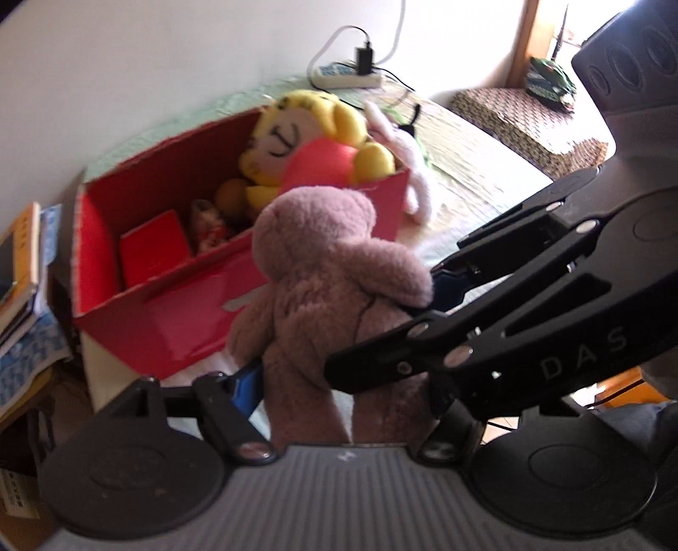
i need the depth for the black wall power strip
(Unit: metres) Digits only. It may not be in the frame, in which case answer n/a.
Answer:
n/a
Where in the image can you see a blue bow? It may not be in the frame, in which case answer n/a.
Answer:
n/a
Where in the image do you see a pink plush bear, and how far from the camera (in metres)? It may not be in the frame, in which case answer n/a.
Answer:
(x=322, y=263), 0.129 m
Where in the image can you see a yellow plush doll? It may not be in the frame, in which case answer n/a.
Answer:
(x=305, y=140)
